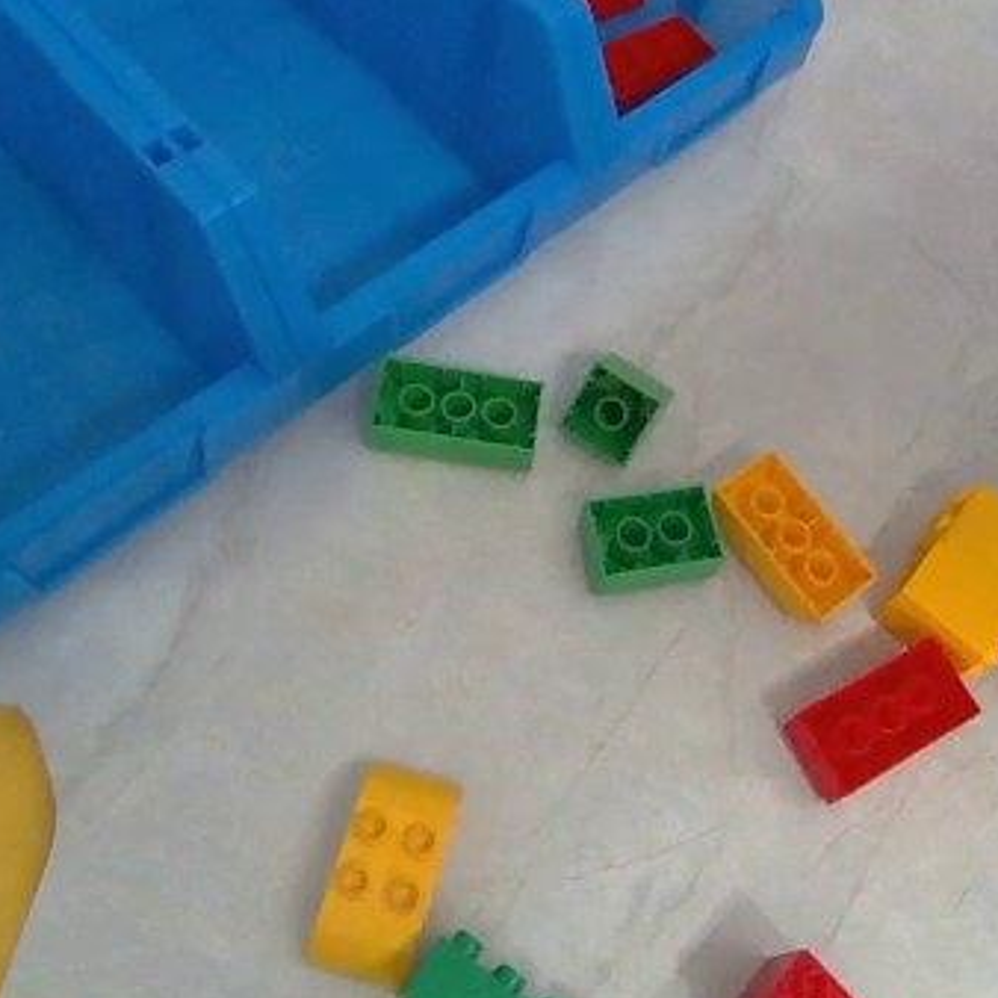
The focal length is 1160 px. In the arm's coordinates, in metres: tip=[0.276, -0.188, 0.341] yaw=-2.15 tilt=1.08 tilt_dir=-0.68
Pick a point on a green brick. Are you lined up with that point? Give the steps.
Green brick: at (450, 414)
Where the gripper would land if it went straight down: below the picture
Offset right in the picture ≈ -0.009 m
Offset up in the picture ≈ 0.214 m
Picture right, in the arm's axes = (cos(yaw), sin(yaw)) = (cos(-2.15), sin(-2.15)) = (-0.547, -0.837)
Picture up, in the arm's axes = (-sin(yaw), cos(yaw)) = (0.837, -0.547)
Move = offset right * picture right + offset up * picture up = -0.009 * (-0.547, -0.837) + 0.214 * (0.837, -0.547) = (0.184, -0.110) m
Goal = tip + move = (0.276, -0.188) + (0.184, -0.110) = (0.460, -0.298) m
Length of the move = sqrt(0.184^2 + (-0.110)^2) = 0.214 m
Lined up (within 0.02 m)? 0.214 >= 0.02, so no
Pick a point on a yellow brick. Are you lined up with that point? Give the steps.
Yellow brick: at (373, 916)
Where the gripper would land if it went straight down: below the picture
Offset right in the picture ≈ -0.019 m
Offset up in the picture ≈ 0.033 m
Picture right, in the arm's axes = (cos(yaw), sin(yaw)) = (cos(-2.15), sin(-2.15)) = (-0.547, -0.837)
Picture up, in the arm's axes = (-sin(yaw), cos(yaw)) = (0.837, -0.547)
Move = offset right * picture right + offset up * picture up = -0.019 * (-0.547, -0.837) + 0.033 * (0.837, -0.547) = (0.038, -0.002) m
Goal = tip + move = (0.276, -0.188) + (0.038, -0.002) = (0.314, -0.190) m
Length of the move = sqrt(0.038^2 + (-0.002)^2) = 0.038 m
Lined up (within 0.02 m)? 0.038 >= 0.02, so no
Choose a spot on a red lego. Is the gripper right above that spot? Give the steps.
Red lego: at (910, 701)
Where the gripper would land if it went straight down: below the picture
Offset right in the picture ≈ 0.163 m
Offset up in the picture ≈ 0.108 m
Picture right, in the arm's axes = (cos(yaw), sin(yaw)) = (cos(-2.15), sin(-2.15)) = (-0.547, -0.837)
Picture up, in the arm's axes = (-sin(yaw), cos(yaw)) = (0.837, -0.547)
Move = offset right * picture right + offset up * picture up = 0.163 * (-0.547, -0.837) + 0.108 * (0.837, -0.547) = (0.001, -0.196) m
Goal = tip + move = (0.276, -0.188) + (0.001, -0.196) = (0.277, -0.384) m
Length of the move = sqrt(0.001^2 + (-0.196)^2) = 0.196 m
Lined up (within 0.02 m)? 0.196 >= 0.02, so no
